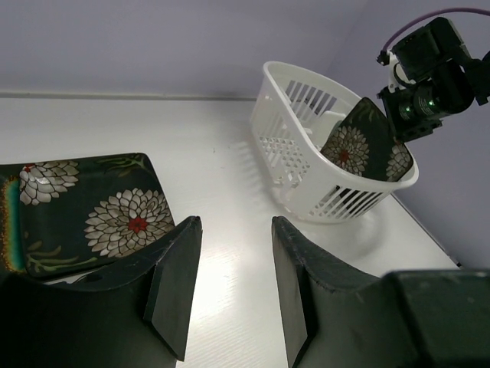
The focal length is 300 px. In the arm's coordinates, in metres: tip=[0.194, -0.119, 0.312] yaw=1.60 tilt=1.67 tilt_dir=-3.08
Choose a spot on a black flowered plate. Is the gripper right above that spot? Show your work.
Black flowered plate: at (80, 214)
Spot straight below the gripper: below the image
Offset right in the image: about -0.147 m
Offset up in the image: about 0.185 m
Image right, in the arm's axes = (cos(yaw), sin(yaw)) = (cos(1.60), sin(1.60)) = (-0.029, 1.000)
Image up, in the arm's axes = (-sin(yaw), cos(yaw)) = (-1.000, -0.029)
Move = offset right * image right + offset up * image up = -0.147 * (-0.029, 1.000) + 0.185 * (-1.000, -0.029) = (-0.181, -0.152) m
New position = tip + move = (0.194, -0.119) + (-0.181, -0.152) = (0.013, -0.271) m
Length of the move = sqrt((-0.181)^2 + (-0.152)^2) = 0.236 m
Lined up (within 0.02 m)? 0.236 >= 0.02, so no
